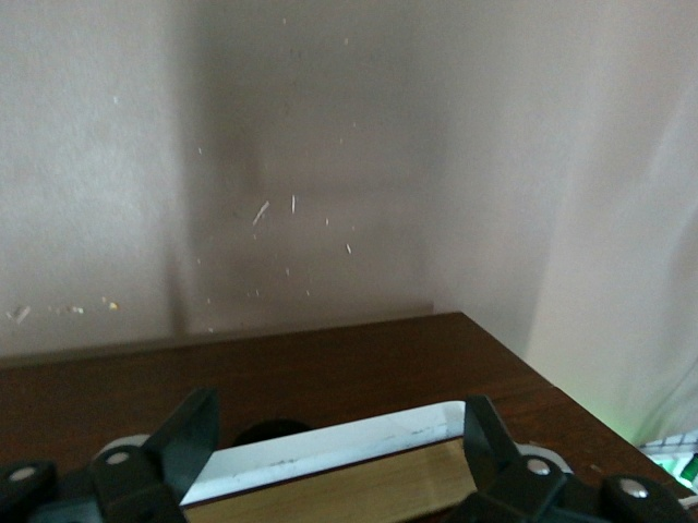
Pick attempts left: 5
> What's the camera depth reading for the point at <277, 312>? Report lengths in cm. Round it. Answer in JSON.
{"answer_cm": 29}
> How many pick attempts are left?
5 attempts
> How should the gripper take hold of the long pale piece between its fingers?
Grip both ends evenly and gently.
> Estimate the distance between the camera and the point @ <327, 445>. Report lengths in cm. Round it. Answer in JSON.
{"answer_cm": 17}
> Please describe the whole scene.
Black gripper fingers reach in from the bottom, with a long white and light wood-coloured piece between them. Behind them is a dark brown wooden surface against a pale wall with scuffs and chips. A green glow shows at the lower right.
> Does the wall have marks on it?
Yes, it has several small scuffs and chips.
